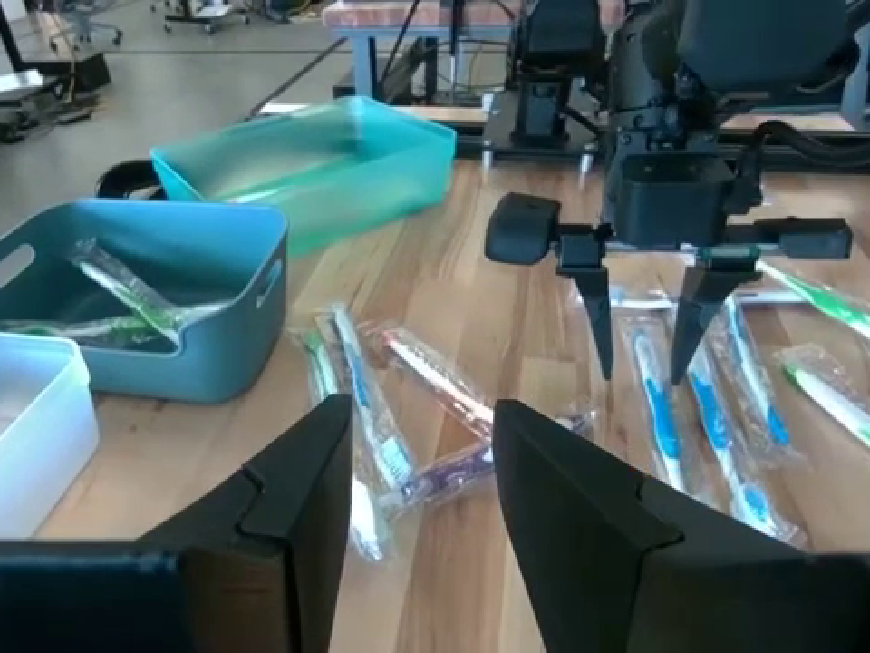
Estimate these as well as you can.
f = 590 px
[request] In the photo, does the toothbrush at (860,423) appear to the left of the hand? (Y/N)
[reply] N.
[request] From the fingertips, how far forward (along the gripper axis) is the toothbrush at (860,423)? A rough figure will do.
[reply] It's 19 cm.
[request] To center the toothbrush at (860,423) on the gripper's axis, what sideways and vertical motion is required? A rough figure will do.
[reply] It's 27 cm right and 11 cm down.
